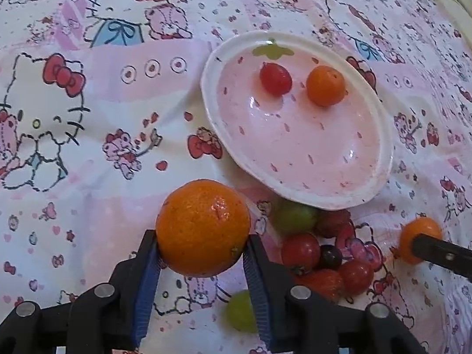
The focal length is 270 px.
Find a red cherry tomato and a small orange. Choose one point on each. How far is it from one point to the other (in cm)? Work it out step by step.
Red cherry tomato: pixel (275, 78), depth ≈ 23.9 cm
Small orange: pixel (325, 86), depth ≈ 23.4 cm
Offset across the image ≈ 5.1 cm
Depth offset = 23.9 − 23.4 = 0.5 cm
Straight-line distance = √(offset across the image² + depth offset²) = √(5.1² + 0.5²) = 5.1 cm
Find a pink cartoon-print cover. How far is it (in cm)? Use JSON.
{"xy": [46, 110], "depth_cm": 19.1}
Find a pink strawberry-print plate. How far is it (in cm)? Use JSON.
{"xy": [367, 193], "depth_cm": 19.7}
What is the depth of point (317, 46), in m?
0.266
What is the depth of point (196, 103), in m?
0.223
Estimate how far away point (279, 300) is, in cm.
7.6
